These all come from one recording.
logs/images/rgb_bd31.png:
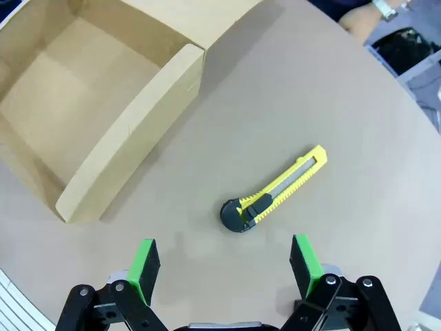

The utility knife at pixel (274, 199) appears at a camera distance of 10.6 in.
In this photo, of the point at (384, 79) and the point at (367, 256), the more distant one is the point at (384, 79).
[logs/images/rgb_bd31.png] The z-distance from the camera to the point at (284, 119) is 11.5 in.
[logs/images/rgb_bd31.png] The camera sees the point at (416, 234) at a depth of 12.0 in.
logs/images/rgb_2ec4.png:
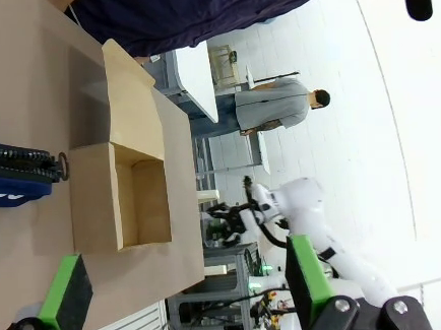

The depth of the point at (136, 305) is 29.4 in.
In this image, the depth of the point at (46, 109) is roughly 21.6 in.
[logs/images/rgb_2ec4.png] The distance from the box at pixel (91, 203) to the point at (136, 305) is 11.7 in.
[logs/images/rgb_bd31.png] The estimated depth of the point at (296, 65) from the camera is 12.2 in.
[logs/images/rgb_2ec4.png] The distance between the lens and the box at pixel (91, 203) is 22.7 in.
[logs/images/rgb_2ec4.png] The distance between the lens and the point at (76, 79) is 25.6 in.
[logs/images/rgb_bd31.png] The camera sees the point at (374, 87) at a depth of 12.9 in.
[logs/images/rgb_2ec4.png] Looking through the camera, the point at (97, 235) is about 22.4 in away.
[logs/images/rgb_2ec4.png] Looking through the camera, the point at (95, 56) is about 28.7 in away.
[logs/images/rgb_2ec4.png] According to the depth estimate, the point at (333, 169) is 168.4 in from the camera.
